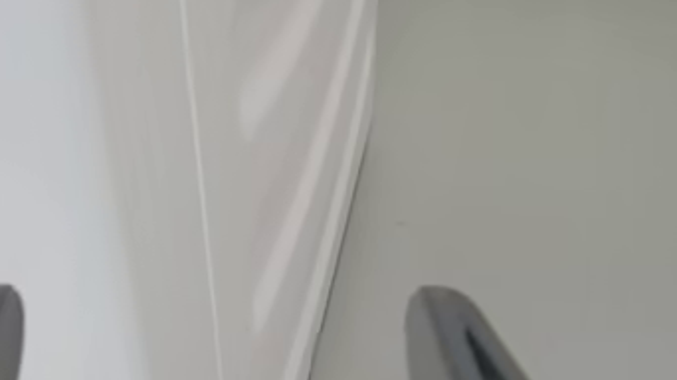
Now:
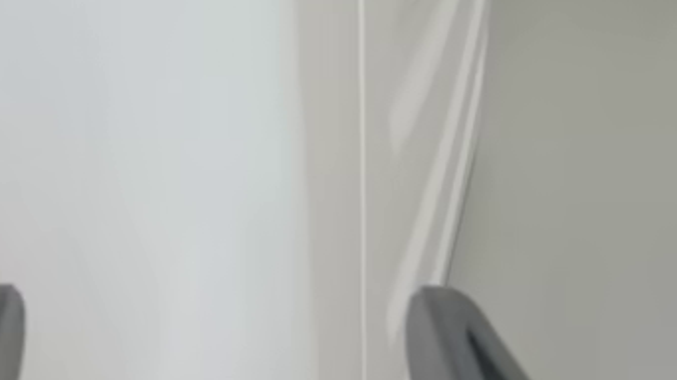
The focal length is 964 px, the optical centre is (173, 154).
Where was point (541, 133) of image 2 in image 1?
[430, 125]
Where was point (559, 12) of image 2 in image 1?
[451, 5]
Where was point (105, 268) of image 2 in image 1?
out of view
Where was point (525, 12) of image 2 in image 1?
[418, 5]
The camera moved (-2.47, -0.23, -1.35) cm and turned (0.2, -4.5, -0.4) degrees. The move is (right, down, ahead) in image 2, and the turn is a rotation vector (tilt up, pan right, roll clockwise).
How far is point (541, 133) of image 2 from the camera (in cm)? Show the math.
In image 1: (430, 125)
Lens distortion: small
With the camera's turn undone = (430, 125) rotated by (-0.2, 4.5, 0.4) degrees = (513, 130)
Shift in x = 513 - 541 = -28 px
Pixels from centre = 513 - 173 = 340 px
Depth = (focal length * move right - pixels from centre * move ahead) / shift = (964 * (-2.47) - 340 * (-1.35)) / (-28) = (-2381.08 - (-459)) / (-28) = -1922.08 / (-28) = 68.6 cm
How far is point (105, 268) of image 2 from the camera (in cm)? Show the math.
In image 1: out of view, so can't triangulate
Estimated depth ≈ 23.6 cm
